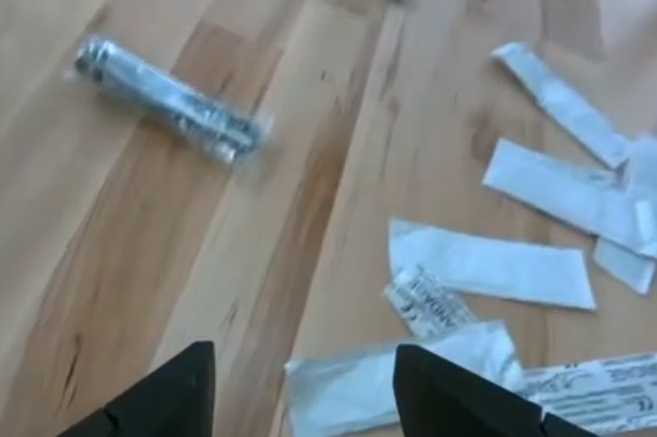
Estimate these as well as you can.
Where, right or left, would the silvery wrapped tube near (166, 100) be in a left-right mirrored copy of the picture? right
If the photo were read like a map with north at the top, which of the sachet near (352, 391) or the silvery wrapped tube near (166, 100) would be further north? the silvery wrapped tube
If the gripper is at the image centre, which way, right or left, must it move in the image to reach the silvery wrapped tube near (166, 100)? left
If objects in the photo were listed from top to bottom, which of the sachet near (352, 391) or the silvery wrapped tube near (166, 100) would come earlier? the silvery wrapped tube
